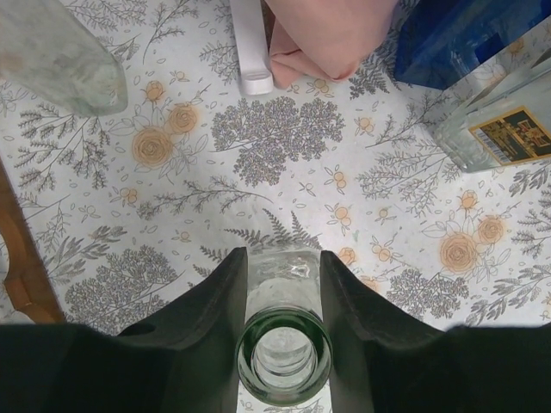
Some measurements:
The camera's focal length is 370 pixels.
Q1. depth from camera for the spot at pixel (378, 323)
A1. 8 cm

Q2. Tell me the distance between the spot at pixel (27, 268) and the spot at pixel (248, 60).
A2. 28 cm

Q3. How much distance separates the camera from the spot at pixel (27, 268)?
A3. 34 cm

Q4. how far away is the spot at pixel (85, 43) from the camera in this shot
A4. 30 cm

Q5. Order the spot at pixel (338, 324) and the spot at pixel (248, 60) by distance to the camera: which is closest?
A5. the spot at pixel (338, 324)

Q6. Give the depth of the spot at pixel (350, 232) relative to the camera.
A6. 37 cm

Q7. Depth estimate for the spot at pixel (543, 301), please.
A7. 37 cm

Q8. What distance separates the spot at pixel (85, 43) from the spot at pixel (350, 232)?
A8. 28 cm

